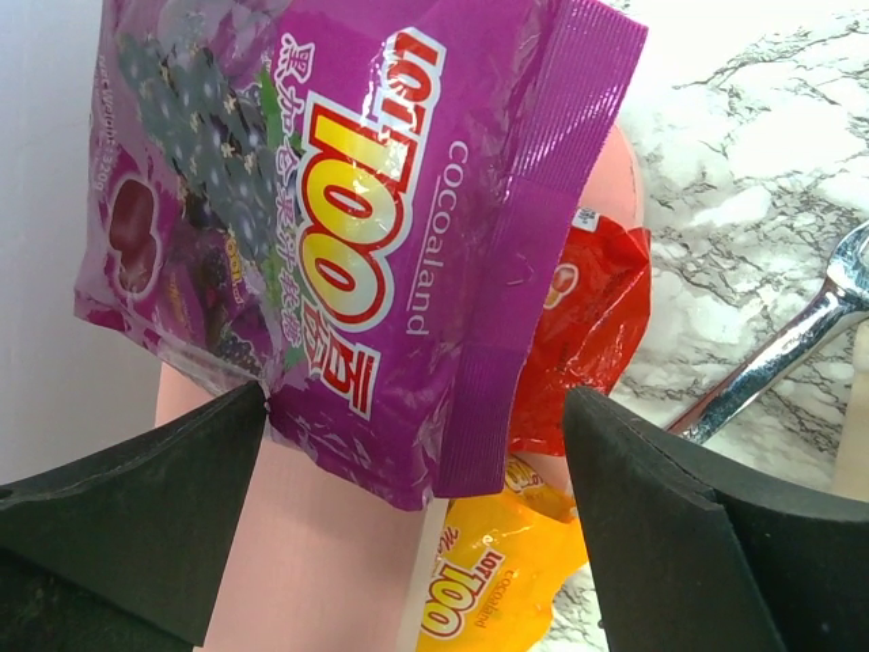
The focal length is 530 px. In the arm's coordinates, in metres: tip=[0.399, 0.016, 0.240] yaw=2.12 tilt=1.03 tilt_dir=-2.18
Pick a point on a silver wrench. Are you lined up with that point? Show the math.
Silver wrench: at (837, 309)
Going straight down, the gripper lands at: (415, 399)
Error right in the image ≈ 0.110 m
Error up in the image ≈ 0.034 m
Image right, in the arm's axes = (cos(yaw), sin(yaw)) = (cos(2.12), sin(2.12)) = (-0.522, 0.853)
Image up, in the arm's axes = (-sin(yaw), cos(yaw)) = (-0.853, -0.522)
Move = error right × image right + error up × image up = 0.110 × (-0.522, 0.853) + 0.034 × (-0.853, -0.522) = (-0.086, 0.076) m
Target = tip + move = (0.399, 0.016) + (-0.086, 0.076) = (0.313, 0.092) m
Length of the move = √((-0.086)² + 0.076²) = 0.115 m
Lined up (within 0.02 m)? 0.115 ≥ 0.02, so no
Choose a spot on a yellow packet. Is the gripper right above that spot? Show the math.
Yellow packet: at (511, 546)
Going straight down, the gripper lands at: (415, 399)
Error right in the image ≈ -0.041 m (measured in the arm's xy plane; from this camera angle, the point appears right of the landing spot)
Error up in the image ≈ -0.094 m
Image right, in the arm's axes = (cos(yaw), sin(yaw)) = (cos(2.12), sin(2.12)) = (-0.522, 0.853)
Image up, in the arm's axes = (-sin(yaw), cos(yaw)) = (-0.853, -0.522)
Move = error right × image right + error up × image up = -0.041 × (-0.522, 0.853) + (-0.094) × (-0.853, -0.522) = (0.102, 0.014) m
Target = tip + move = (0.399, 0.016) + (0.102, 0.014) = (0.501, 0.030) m
Length of the move = √(0.102² + 0.014²) = 0.103 m
Lined up (within 0.02 m)? 0.103 ≥ 0.02, so no
